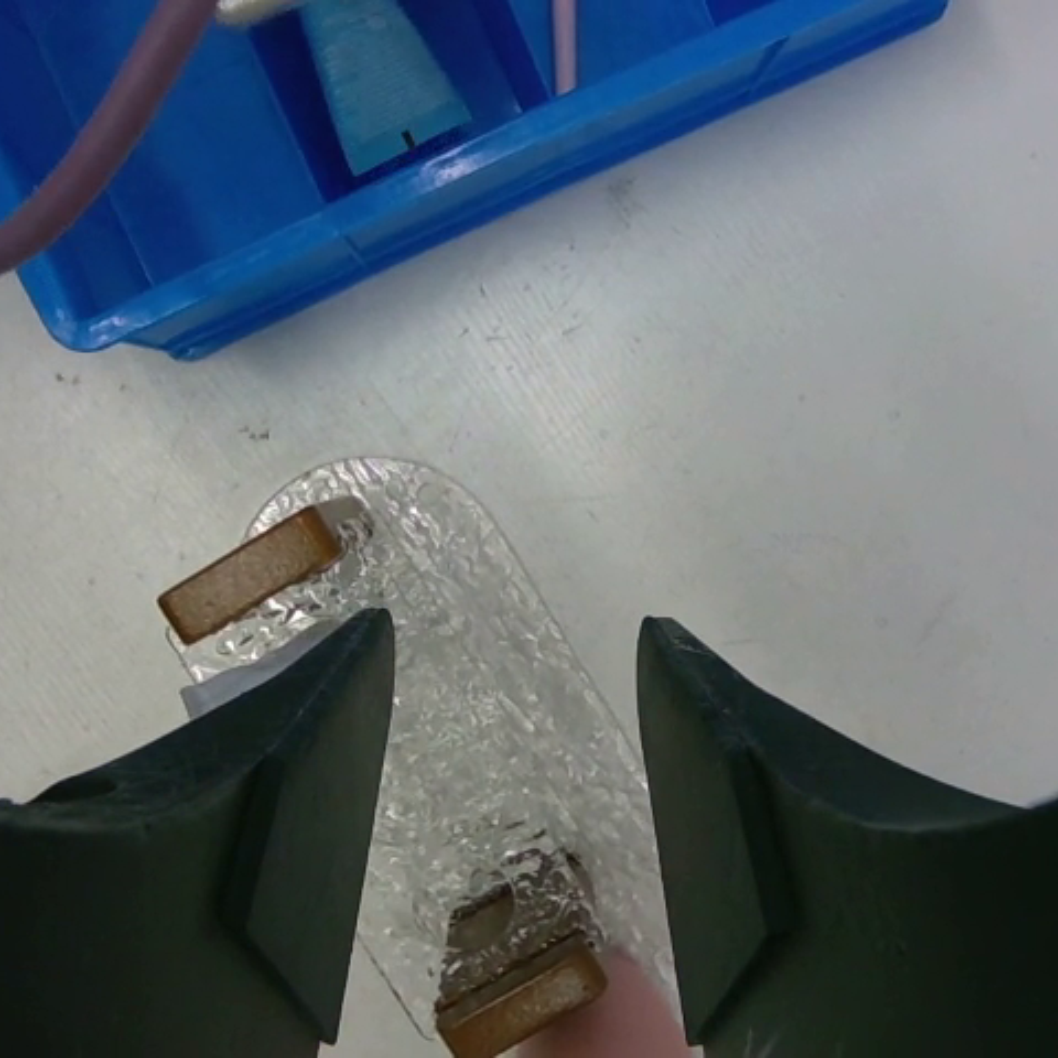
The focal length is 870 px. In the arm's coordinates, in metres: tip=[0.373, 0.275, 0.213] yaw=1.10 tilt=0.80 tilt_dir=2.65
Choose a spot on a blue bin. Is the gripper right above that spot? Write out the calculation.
Blue bin: at (236, 219)
Going straight down, the gripper lands at: (506, 538)
Gap right in the picture ≈ -0.106 m
Gap up in the picture ≈ 0.125 m
Picture right, in the arm's axes = (cos(yaw), sin(yaw)) = (cos(1.10), sin(1.10)) = (0.454, 0.891)
Picture up, in the arm's axes = (-sin(yaw), cos(yaw)) = (-0.891, 0.454)
Move = gap right × picture right + gap up × picture up = -0.106 × (0.454, 0.891) + 0.125 × (-0.891, 0.454) = (-0.159, -0.038) m
Goal = tip + move = (0.373, 0.275) + (-0.159, -0.038) = (0.214, 0.237) m
Length of the move = √((-0.159)² + (-0.038)²) = 0.163 m
Lined up (within 0.02 m)? 0.163 ≥ 0.02, so no
